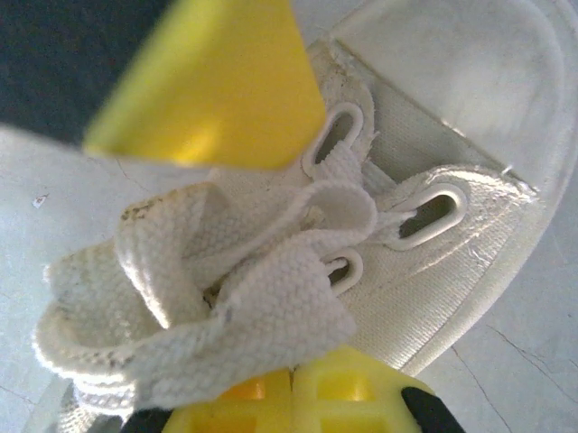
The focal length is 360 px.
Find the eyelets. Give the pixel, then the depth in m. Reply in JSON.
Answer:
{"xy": [431, 215], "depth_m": 0.095}

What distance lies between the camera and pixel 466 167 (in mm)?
91

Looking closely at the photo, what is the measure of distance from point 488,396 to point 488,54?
12.0cm

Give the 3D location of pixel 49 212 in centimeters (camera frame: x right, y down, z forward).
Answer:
(-12.4, -0.3, 18.6)

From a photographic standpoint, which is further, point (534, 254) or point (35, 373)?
point (35, 373)

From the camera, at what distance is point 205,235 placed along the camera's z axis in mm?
71

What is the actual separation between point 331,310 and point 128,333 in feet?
0.121

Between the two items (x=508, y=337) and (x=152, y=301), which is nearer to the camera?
(x=152, y=301)

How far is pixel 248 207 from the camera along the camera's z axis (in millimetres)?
74

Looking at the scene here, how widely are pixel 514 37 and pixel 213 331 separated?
0.099 metres

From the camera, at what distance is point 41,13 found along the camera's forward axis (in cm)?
3.9

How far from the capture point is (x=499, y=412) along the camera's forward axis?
0.430 feet

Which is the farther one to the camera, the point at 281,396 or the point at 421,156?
the point at 421,156

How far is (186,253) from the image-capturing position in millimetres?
69

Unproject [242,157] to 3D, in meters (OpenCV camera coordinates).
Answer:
(-0.007, -0.010, 0.061)

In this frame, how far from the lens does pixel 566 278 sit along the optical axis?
12.7 centimetres

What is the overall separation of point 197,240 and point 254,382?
2.9 cm

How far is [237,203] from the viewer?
74 mm
